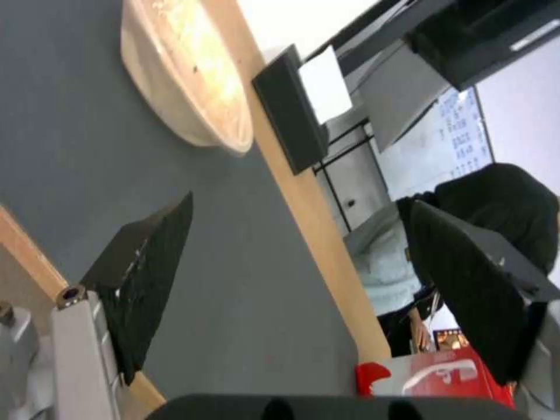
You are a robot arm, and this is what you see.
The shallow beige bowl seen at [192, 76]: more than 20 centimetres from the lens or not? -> Yes.
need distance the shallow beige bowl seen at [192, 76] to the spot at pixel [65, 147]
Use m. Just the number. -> 0.185
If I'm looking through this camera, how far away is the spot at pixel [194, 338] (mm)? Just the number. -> 307
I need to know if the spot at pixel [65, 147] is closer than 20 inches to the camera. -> Yes.
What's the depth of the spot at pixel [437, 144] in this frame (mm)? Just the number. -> 2744
